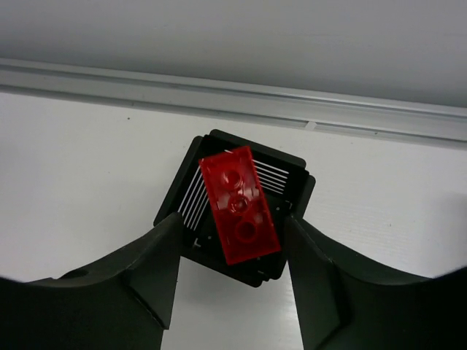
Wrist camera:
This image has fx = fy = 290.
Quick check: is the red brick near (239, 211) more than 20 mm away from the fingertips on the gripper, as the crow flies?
nope

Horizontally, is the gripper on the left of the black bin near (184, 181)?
nope

